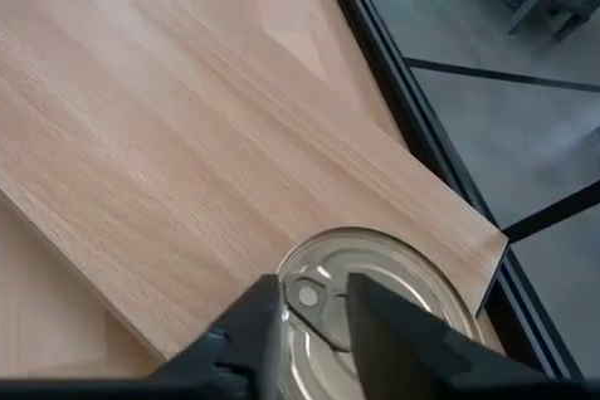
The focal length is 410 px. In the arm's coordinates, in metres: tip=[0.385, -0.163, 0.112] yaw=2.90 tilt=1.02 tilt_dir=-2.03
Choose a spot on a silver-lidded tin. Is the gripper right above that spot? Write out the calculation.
Silver-lidded tin: pixel (401, 271)
Going straight down, the gripper lands at: (234, 366)
Offset right in the image ~ 0.086 m
Offset up in the image ~ 0.056 m
Image right, in the arm's axes = (cos(yaw), sin(yaw)) = (cos(2.90), sin(2.90)) = (-0.971, 0.239)
Image up, in the arm's axes = (-sin(yaw), cos(yaw)) = (-0.239, -0.971)
Move = offset right * image right + offset up * image up = 0.086 * (-0.971, 0.239) + 0.056 * (-0.239, -0.971) = (-0.097, -0.034) m
New position = tip + move = (0.385, -0.163) + (-0.097, -0.034) = (0.288, -0.197) m
Distance to move = sqrt((-0.097)**2 + (-0.034)**2) = 0.103 m
Lined up (within 0.02 m)? 0.103 >= 0.02, so no
